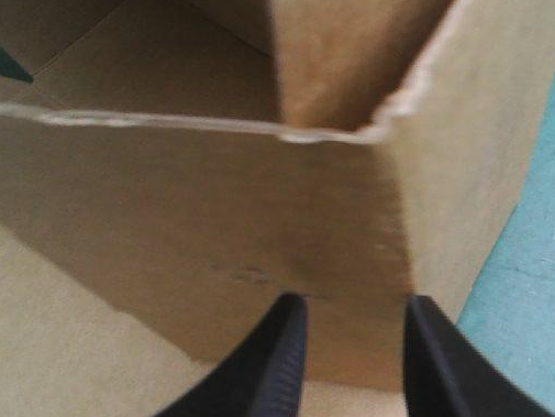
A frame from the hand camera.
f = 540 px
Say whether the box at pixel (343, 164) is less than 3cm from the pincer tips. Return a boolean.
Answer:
false
